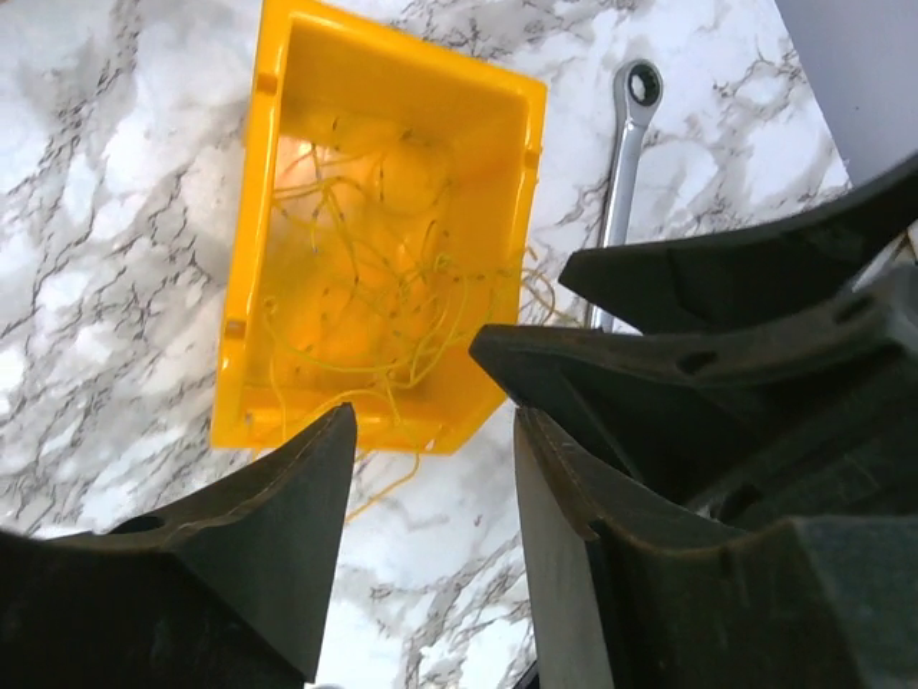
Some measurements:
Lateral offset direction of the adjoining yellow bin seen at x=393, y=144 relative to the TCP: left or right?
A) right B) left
B

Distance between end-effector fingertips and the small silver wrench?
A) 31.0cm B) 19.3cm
A

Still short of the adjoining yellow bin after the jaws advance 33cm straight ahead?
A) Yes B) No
B

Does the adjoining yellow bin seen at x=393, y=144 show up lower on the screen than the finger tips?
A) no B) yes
A

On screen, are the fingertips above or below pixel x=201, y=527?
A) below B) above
B

